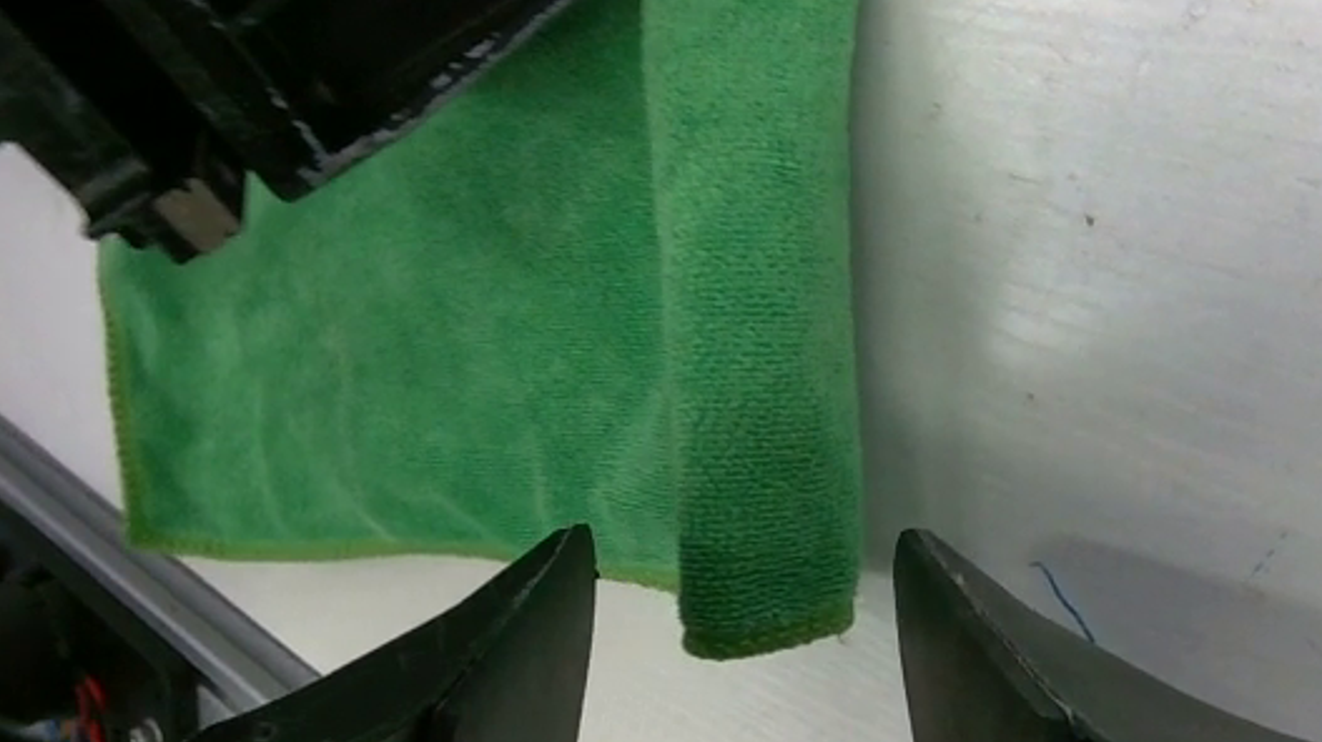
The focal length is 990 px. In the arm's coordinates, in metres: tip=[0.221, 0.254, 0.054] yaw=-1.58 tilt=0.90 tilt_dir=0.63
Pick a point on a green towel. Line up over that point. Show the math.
Green towel: at (563, 312)
Where the gripper would land: (749, 550)
Gap right in the image ≈ -0.066 m
Gap up in the image ≈ 0.031 m
Image right, in the arm's axes = (cos(yaw), sin(yaw)) = (cos(-1.58), sin(-1.58)) = (-0.009, -1.000)
Image up, in the arm's axes = (-sin(yaw), cos(yaw)) = (1.000, -0.009)
Move = gap right * image right + gap up * image up = -0.066 * (-0.009, -1.000) + 0.031 * (1.000, -0.009) = (0.032, 0.066) m
Target = tip + move = (0.221, 0.254) + (0.032, 0.066) = (0.253, 0.320) m
Length of the move = sqrt(0.032^2 + 0.066^2) = 0.073 m
Lined up to begin with (within 0.02 m)? 0.073 >= 0.02, so no
